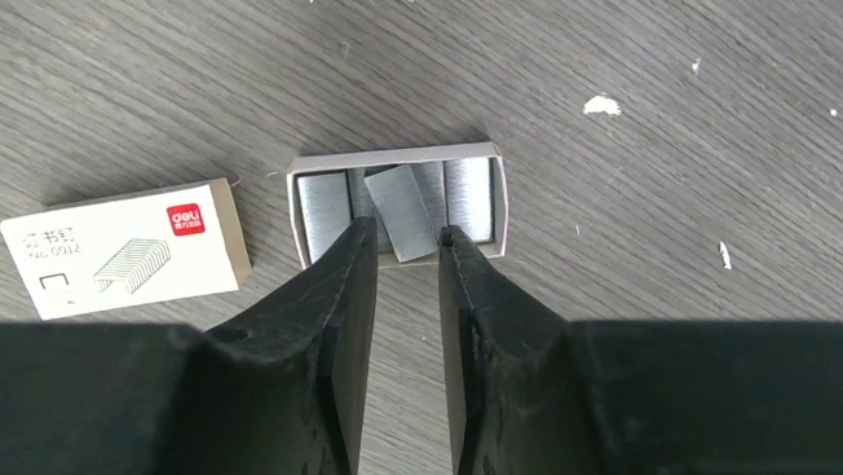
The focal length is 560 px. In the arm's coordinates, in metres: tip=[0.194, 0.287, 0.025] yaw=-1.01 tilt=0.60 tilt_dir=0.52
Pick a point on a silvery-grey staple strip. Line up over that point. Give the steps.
Silvery-grey staple strip: at (392, 185)
Spot straight below the gripper: (405, 230)
Error right in the image ~ -0.004 m
Error up in the image ~ 0.013 m
Image right, in the arm's axes = (cos(yaw), sin(yaw)) = (cos(-1.01), sin(-1.01)) = (0.532, -0.847)
Image up, in the arm's axes = (-sin(yaw), cos(yaw)) = (0.847, 0.532)
Move = error right * image right + error up * image up = -0.004 * (0.532, -0.847) + 0.013 * (0.847, 0.532) = (0.009, 0.010) m
Target = tip + move = (0.194, 0.287) + (0.009, 0.010) = (0.203, 0.297) m
Length of the move = sqrt(0.009**2 + 0.010**2) = 0.013 m
Lined up before moving (within 0.02 m)? 0.013 < 0.02, so yes
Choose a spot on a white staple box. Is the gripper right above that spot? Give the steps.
White staple box: at (137, 247)
Spot straight below the gripper: (405, 230)
Error right in the image ~ -0.071 m
Error up in the image ~ -0.002 m
Image right, in the arm's axes = (cos(yaw), sin(yaw)) = (cos(-1.01), sin(-1.01)) = (0.532, -0.847)
Image up, in the arm's axes = (-sin(yaw), cos(yaw)) = (0.847, 0.532)
Move = error right * image right + error up * image up = -0.071 * (0.532, -0.847) + (-0.002) * (0.847, 0.532) = (-0.039, 0.059) m
Target = tip + move = (0.194, 0.287) + (-0.039, 0.059) = (0.155, 0.346) m
Length of the move = sqrt((-0.039)**2 + 0.059**2) = 0.071 m
Lined up (within 0.02 m)? 0.071 >= 0.02, so no
